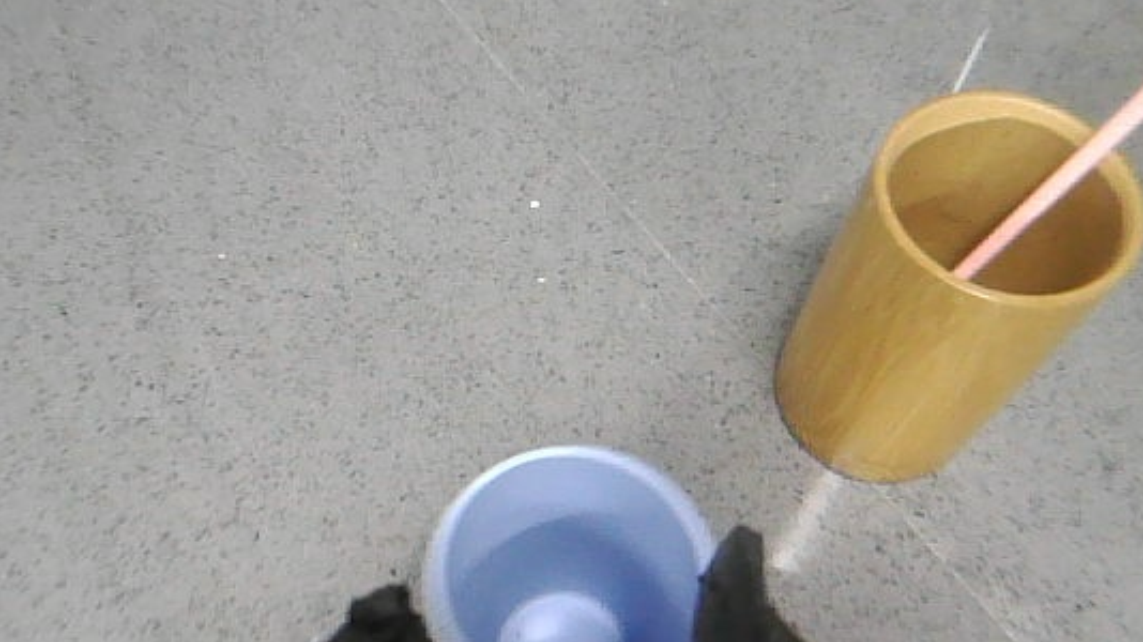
1. narrower than 0.2 m, the wooden holder? Return a boolean.
true
2. Now find how far the blue cup at [566, 559] is from the wooden holder at [904, 354]. [meters] Tell me briefly.
approx 0.130 m
3. Sanity check: how long is the wooden holder really? [meters] Answer in a sentence.
I'd say 0.148 m.
